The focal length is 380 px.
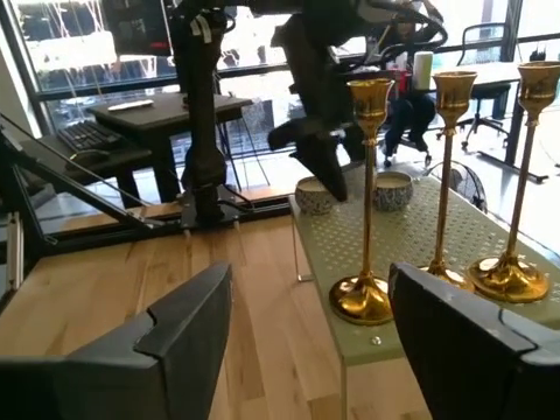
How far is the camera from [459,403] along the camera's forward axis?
0.073 metres

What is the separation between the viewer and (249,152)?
3.780 m

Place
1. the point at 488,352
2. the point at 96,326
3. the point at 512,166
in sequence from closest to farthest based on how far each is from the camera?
the point at 488,352
the point at 96,326
the point at 512,166

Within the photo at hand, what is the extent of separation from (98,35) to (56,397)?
390.0 centimetres

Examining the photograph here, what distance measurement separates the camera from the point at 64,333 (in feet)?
1.875

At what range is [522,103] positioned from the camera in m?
0.290

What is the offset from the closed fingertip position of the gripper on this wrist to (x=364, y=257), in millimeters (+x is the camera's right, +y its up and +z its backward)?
(62, -22, -217)

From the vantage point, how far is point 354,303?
0.327 metres

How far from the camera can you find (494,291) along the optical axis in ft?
1.078

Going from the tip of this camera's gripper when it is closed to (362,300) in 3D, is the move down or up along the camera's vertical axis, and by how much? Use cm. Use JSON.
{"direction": "down", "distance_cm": 6.0}

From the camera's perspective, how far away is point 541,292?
1.068 ft

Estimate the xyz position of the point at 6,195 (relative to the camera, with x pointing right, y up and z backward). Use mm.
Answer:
(-523, 28, -717)

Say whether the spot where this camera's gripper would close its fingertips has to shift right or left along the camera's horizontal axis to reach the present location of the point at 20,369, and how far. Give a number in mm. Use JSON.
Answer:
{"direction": "left", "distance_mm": 35}

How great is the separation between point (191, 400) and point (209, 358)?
12 millimetres

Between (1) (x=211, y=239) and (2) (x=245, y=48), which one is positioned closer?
(1) (x=211, y=239)

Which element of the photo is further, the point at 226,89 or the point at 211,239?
the point at 226,89

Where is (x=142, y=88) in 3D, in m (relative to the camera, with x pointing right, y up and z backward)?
(-1.263, 1.124, -3.473)

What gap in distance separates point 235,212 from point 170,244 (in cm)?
15.6

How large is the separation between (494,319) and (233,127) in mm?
3746

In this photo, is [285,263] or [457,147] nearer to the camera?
[285,263]

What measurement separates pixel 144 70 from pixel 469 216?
352.2 centimetres

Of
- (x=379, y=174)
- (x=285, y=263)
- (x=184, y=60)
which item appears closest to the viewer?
(x=379, y=174)

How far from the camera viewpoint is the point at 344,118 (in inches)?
16.75

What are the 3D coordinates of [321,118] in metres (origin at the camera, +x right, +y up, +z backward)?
(0.046, 0.102, -0.421)

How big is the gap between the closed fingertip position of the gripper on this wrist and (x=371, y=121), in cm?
19.0

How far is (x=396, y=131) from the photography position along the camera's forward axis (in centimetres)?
310.0

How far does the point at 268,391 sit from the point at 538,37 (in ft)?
16.072
